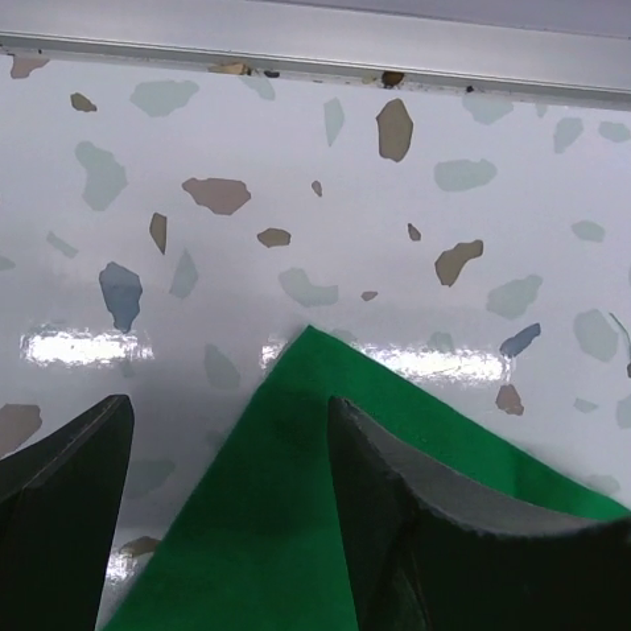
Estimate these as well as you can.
distance, fingertips to the green cloth at pixel (250, 561): 5 cm
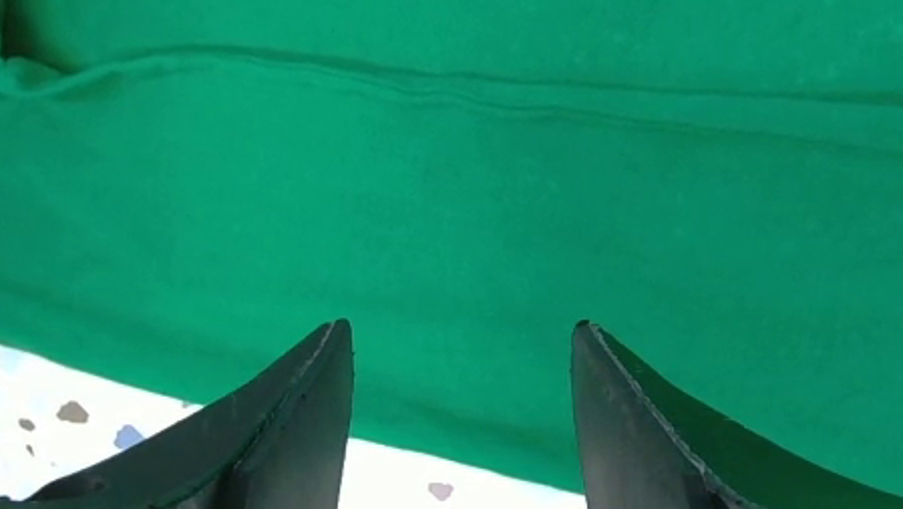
distance, fingertips to the green cloth at pixel (212, 55): 17 cm
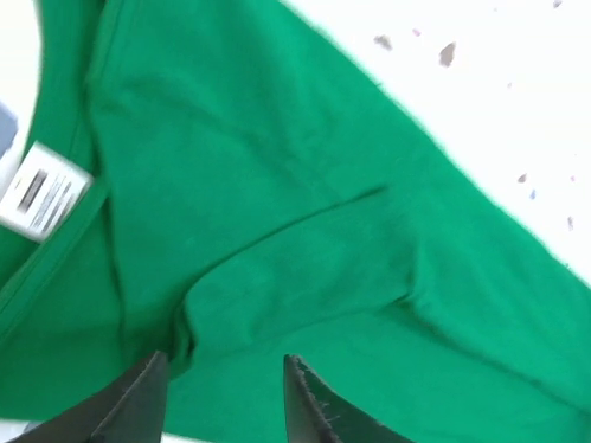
distance, fingertips to the green cloth at pixel (269, 213): 11 cm
